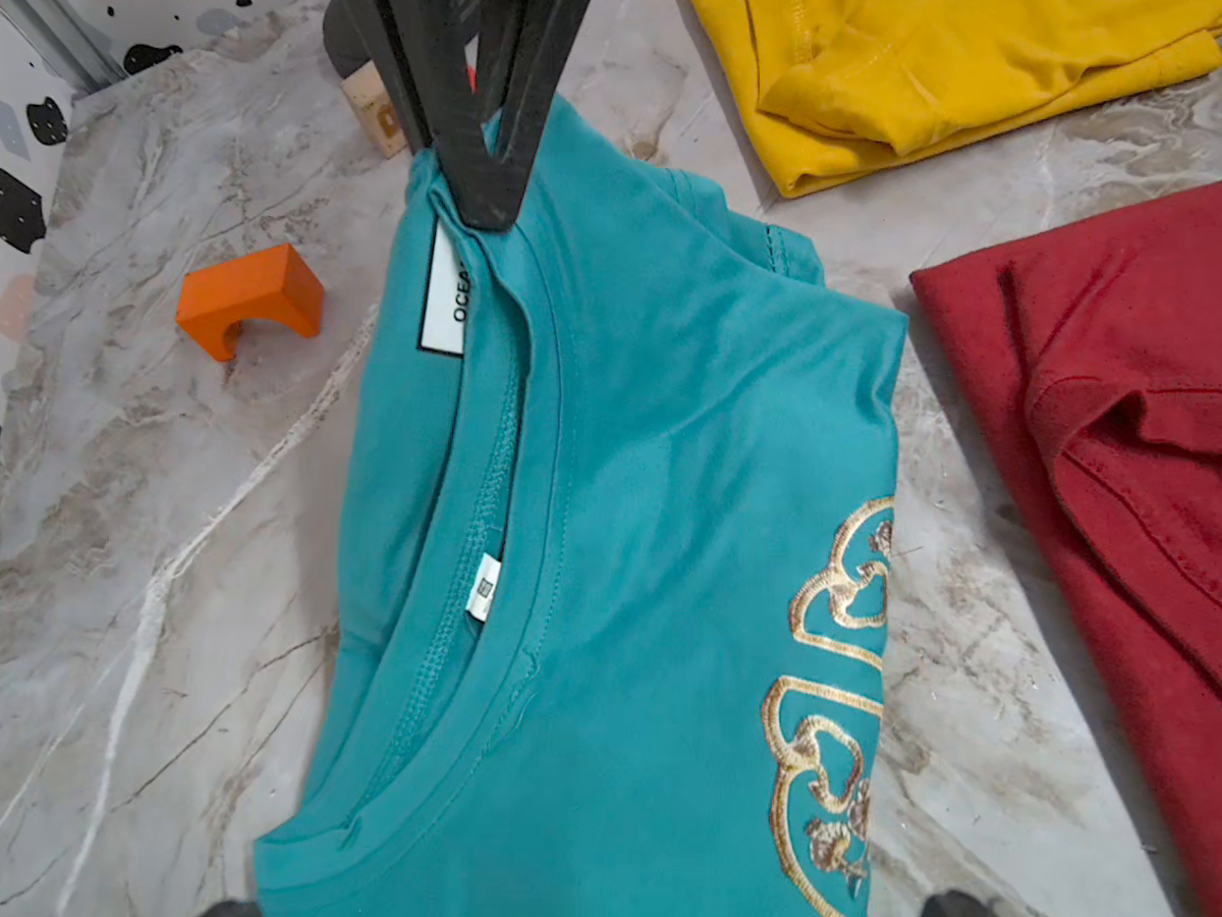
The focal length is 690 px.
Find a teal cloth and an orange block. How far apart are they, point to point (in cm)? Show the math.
Teal cloth: at (562, 877), depth ≈ 19.5 cm
Orange block: at (257, 286), depth ≈ 31.5 cm
Difference in the image plane ≈ 24.7 cm
Depth difference = 31.5 - 19.5 = 12.0 cm
Straight-line distance = sqrt(difference in the image plane^2 + depth difference^2) = sqrt(24.7^2 + 12.0^2) = 27.5 cm
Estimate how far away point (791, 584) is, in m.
0.215
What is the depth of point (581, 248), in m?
0.207
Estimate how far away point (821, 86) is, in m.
0.287
